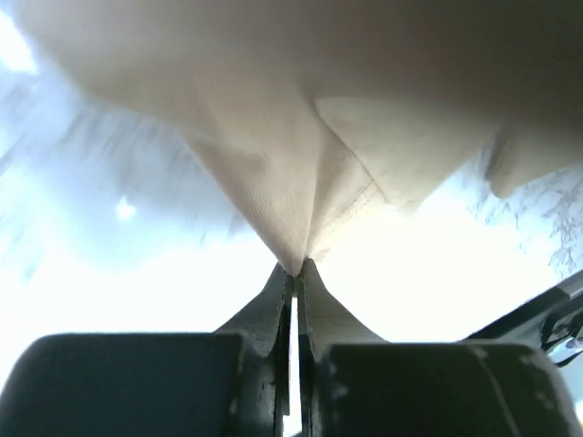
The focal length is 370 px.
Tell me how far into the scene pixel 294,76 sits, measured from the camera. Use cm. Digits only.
13.8
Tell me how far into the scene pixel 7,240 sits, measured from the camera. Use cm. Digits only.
12.8
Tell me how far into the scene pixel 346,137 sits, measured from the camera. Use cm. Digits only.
16.2
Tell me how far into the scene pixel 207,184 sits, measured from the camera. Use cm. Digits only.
14.5
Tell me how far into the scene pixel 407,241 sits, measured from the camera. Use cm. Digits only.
21.2
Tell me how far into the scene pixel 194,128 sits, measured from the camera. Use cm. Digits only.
13.2
